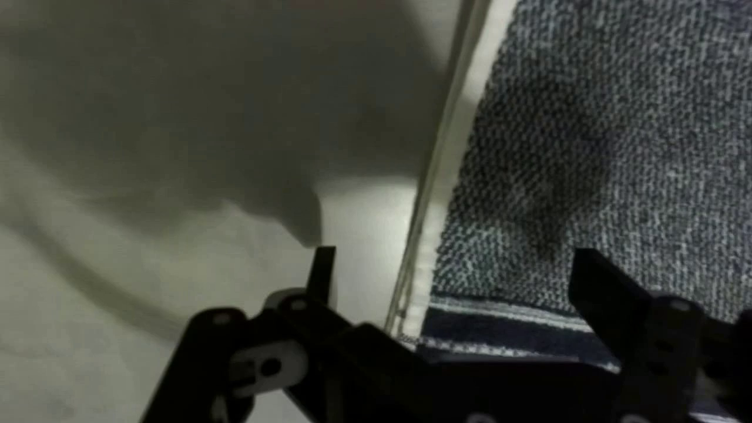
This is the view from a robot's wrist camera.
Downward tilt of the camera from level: 68 degrees
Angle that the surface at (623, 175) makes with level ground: 6 degrees
